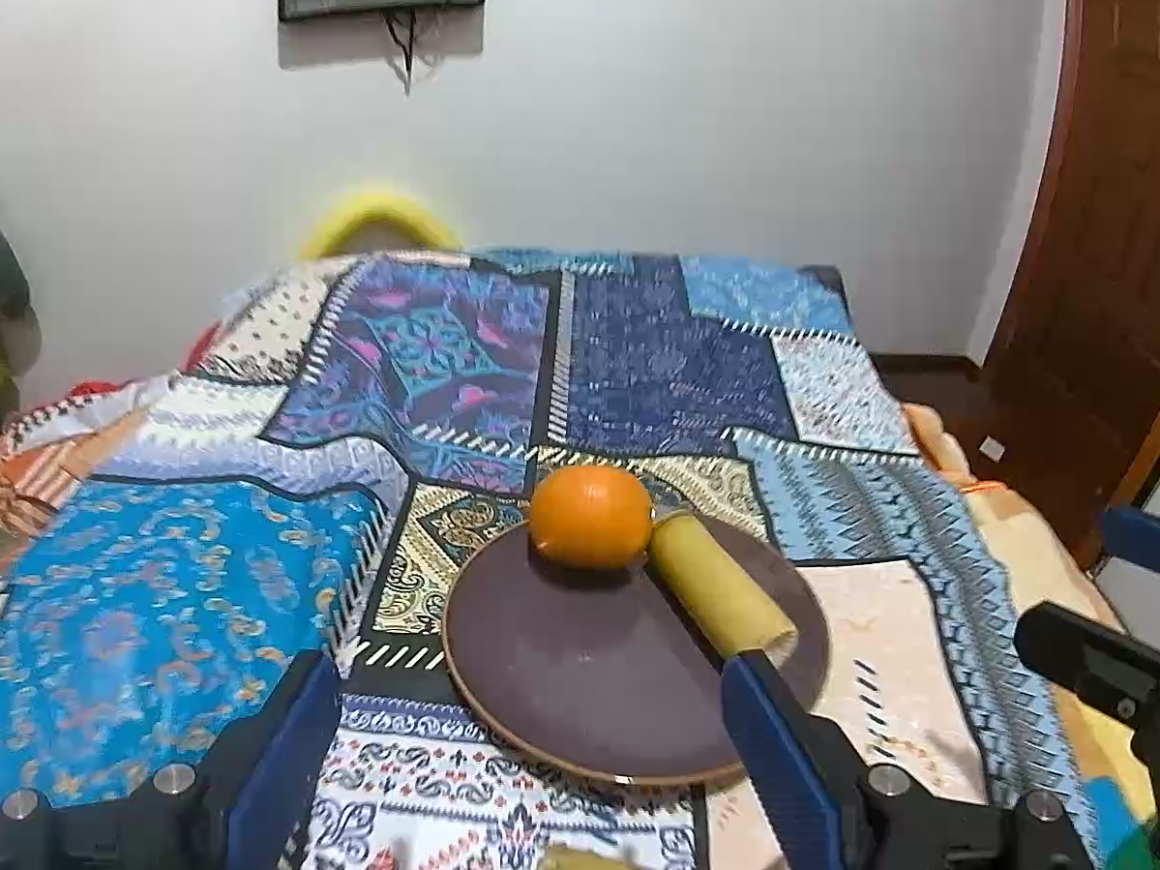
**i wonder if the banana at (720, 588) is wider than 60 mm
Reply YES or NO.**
NO

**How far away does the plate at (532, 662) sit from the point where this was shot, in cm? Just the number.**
27.7

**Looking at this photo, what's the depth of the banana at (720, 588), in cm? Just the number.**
27.8

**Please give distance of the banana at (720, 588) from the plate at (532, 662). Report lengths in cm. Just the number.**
9.8

